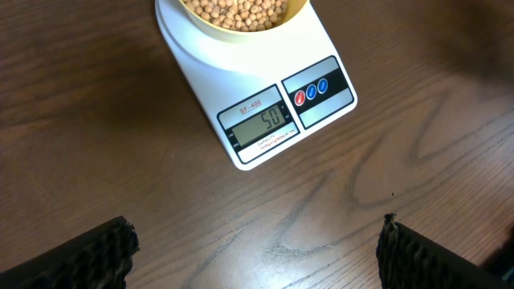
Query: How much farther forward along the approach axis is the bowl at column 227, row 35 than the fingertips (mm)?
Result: Approx. 147 mm.
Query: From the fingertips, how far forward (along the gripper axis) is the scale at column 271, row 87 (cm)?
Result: 18.3 cm more.
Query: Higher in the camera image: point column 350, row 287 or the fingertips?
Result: The fingertips are higher in the camera image.
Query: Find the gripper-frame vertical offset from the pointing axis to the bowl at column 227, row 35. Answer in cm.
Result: Shift 5.9 cm up.
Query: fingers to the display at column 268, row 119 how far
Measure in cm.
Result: Something like 17.0 cm.
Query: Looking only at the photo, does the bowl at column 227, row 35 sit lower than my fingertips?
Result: No.
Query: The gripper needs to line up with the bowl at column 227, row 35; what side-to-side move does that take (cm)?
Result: About 2.4 cm left.
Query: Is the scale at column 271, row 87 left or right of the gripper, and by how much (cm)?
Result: Something like 1.2 cm right.
